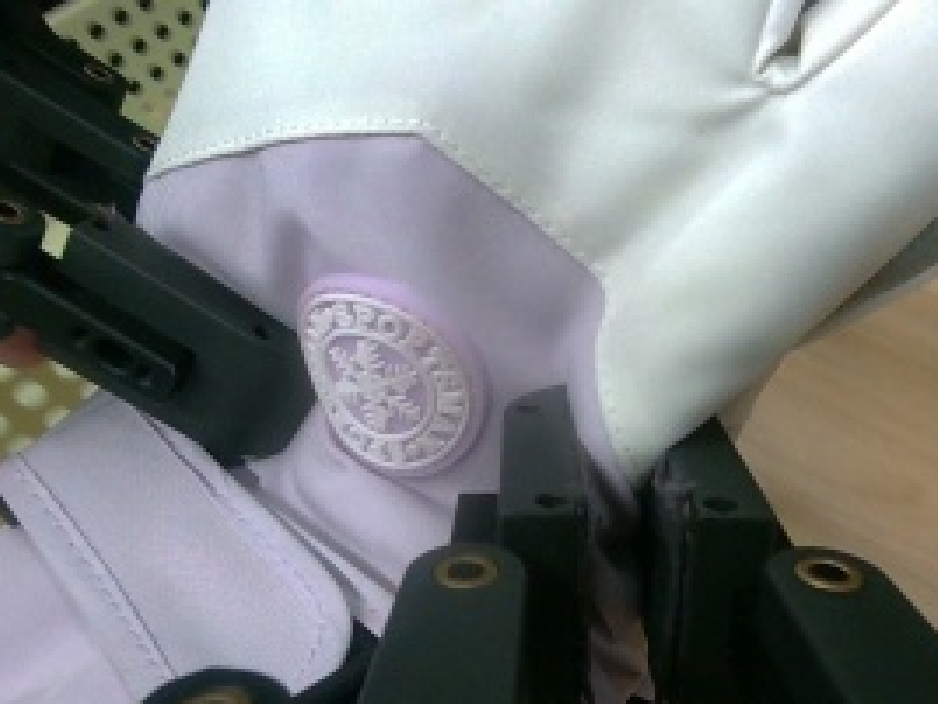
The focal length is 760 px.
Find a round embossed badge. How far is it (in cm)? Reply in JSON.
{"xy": [400, 401], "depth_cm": 9.6}
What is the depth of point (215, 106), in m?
0.090
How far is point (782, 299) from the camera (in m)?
0.078
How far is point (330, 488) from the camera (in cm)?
10.5
